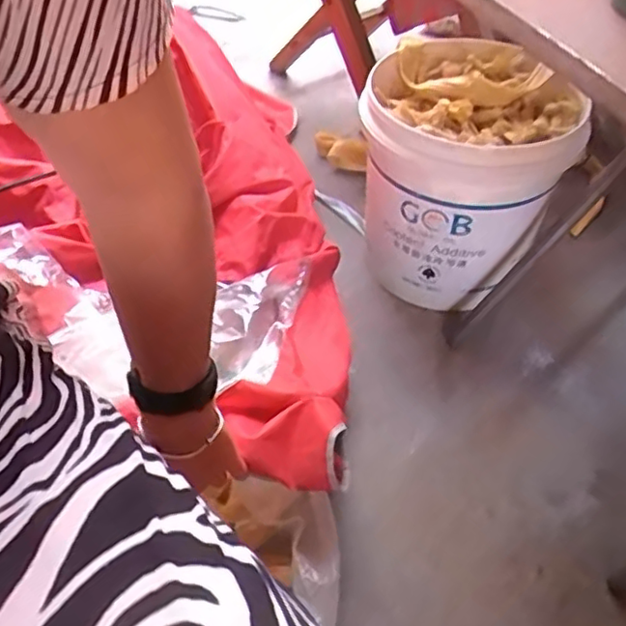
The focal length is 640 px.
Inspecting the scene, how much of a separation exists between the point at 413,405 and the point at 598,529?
24.8 centimetres

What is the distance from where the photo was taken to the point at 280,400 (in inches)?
24.33

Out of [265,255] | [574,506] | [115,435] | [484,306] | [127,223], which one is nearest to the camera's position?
[115,435]

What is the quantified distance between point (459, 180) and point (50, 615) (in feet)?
2.048

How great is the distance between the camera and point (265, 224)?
827mm

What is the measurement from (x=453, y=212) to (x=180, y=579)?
66.2 cm

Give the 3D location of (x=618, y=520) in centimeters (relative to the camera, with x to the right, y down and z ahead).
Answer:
(32.1, 21.8, 67.2)

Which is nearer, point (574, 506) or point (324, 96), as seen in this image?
point (574, 506)

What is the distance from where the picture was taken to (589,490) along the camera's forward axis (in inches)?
27.95

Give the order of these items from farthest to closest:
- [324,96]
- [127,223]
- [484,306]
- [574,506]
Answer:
[324,96]
[484,306]
[574,506]
[127,223]

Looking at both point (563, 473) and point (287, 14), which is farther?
point (287, 14)

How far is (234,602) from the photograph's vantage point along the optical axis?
7.21 inches

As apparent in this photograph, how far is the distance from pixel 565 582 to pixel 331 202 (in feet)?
2.272

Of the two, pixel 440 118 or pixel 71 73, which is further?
pixel 440 118

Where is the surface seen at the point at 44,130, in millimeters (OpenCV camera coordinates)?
(-133, -90, 317)

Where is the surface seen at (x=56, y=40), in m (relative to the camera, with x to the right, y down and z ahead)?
(-0.095, -0.102, 0.238)

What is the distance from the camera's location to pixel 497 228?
2.607ft

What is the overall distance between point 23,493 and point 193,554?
0.058 m

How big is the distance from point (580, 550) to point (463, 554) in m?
0.118

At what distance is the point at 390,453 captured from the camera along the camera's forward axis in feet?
2.495

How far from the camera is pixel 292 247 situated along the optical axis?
0.862 metres

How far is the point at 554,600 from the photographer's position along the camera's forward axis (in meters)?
0.628

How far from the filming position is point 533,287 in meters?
1.013
